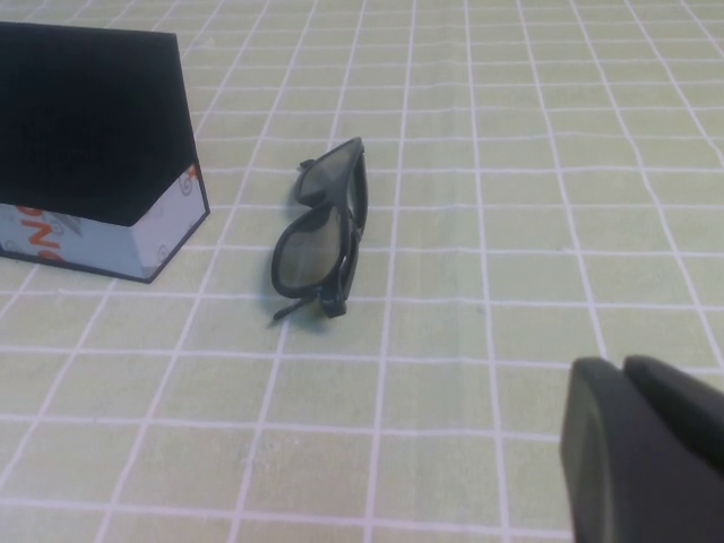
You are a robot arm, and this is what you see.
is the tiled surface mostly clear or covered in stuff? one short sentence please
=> the tiled surface is mostly clear.
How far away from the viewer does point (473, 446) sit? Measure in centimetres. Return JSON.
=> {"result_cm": 27.8}
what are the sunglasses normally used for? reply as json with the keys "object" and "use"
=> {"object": "sunglasses", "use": "shielding the eyes from bright sunlight"}
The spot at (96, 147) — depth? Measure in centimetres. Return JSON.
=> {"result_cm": 38.0}
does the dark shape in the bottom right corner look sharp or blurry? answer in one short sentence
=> it looks blurry and out of focus.
